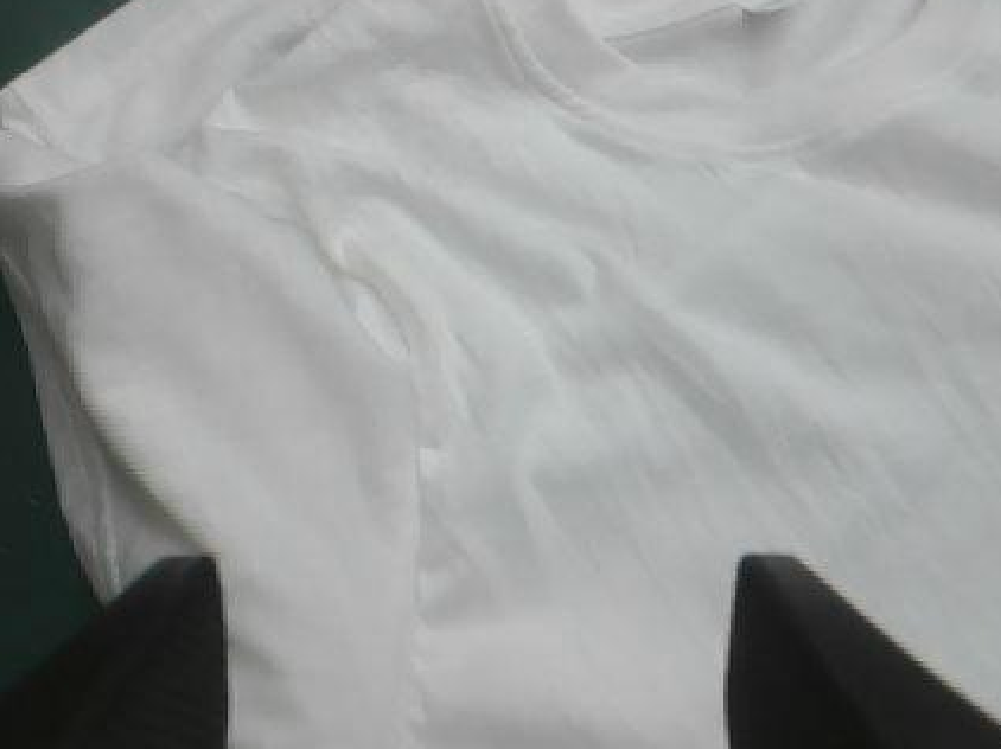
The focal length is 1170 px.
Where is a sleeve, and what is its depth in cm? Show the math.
Position in the image: (231, 418)
Opposite edges: (67, 514), (413, 421)
Apparent size = sqrt((413 - 67)**2 + (514 - 421)**2) = 358 px
Actual size ~ 9.0 cm
Distance = focal length * actual size / apparent size = 1170 * 9.0 / 358 = 29.4 cm
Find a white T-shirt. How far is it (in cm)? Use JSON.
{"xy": [767, 193], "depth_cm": 34.9}
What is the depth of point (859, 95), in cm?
35.6
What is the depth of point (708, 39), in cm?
36.1
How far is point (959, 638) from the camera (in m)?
0.316
